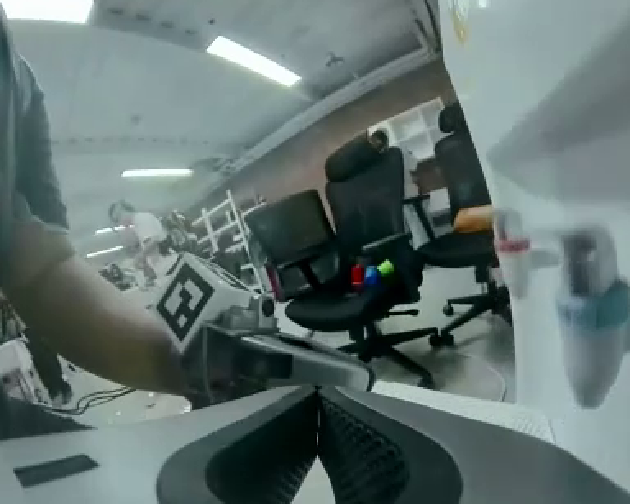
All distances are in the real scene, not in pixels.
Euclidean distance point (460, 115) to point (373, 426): 1668 mm
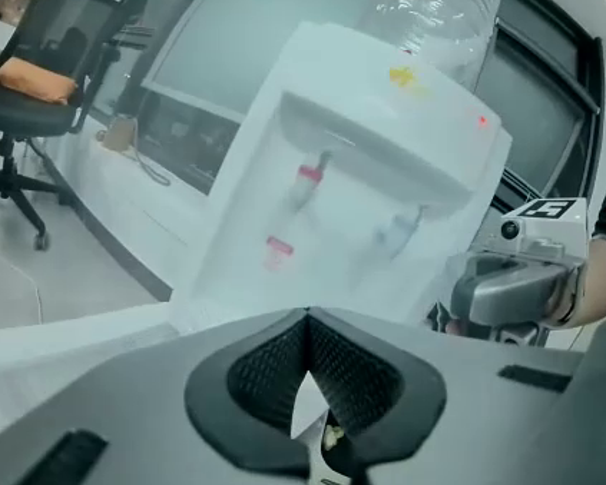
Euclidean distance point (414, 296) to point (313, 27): 348 mm
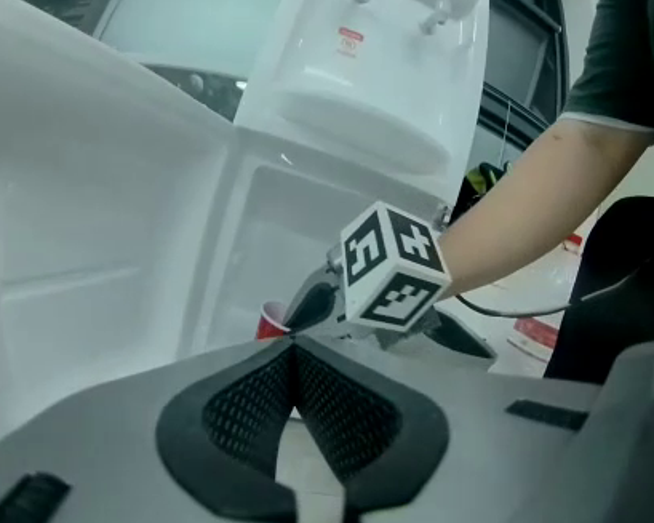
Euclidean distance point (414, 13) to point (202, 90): 980 mm
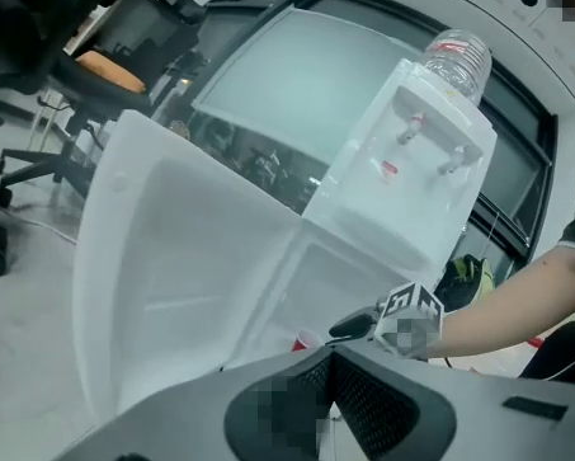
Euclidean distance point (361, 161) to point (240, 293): 340 mm
